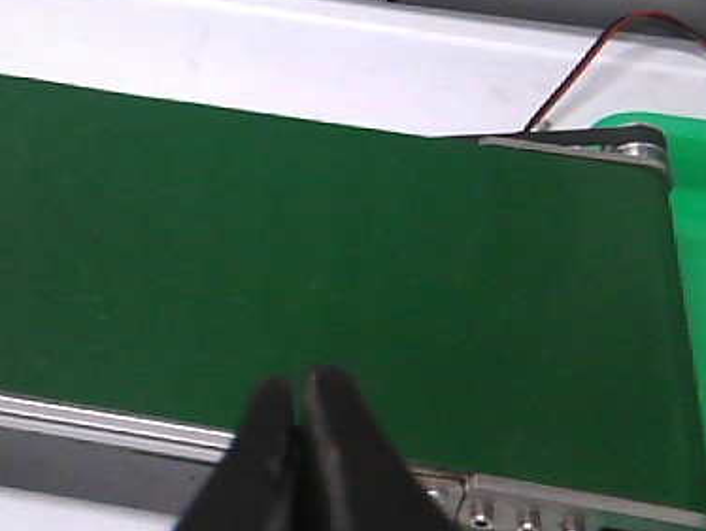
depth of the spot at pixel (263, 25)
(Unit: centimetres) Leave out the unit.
53.7
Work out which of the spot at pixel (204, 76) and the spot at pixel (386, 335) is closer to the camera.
spot at pixel (386, 335)
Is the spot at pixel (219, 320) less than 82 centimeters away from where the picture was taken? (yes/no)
Yes.
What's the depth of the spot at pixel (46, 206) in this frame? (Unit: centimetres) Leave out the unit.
34.9
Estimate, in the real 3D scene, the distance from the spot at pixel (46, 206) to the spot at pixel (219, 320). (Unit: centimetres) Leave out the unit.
8.5
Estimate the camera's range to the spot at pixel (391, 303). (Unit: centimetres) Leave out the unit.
33.9
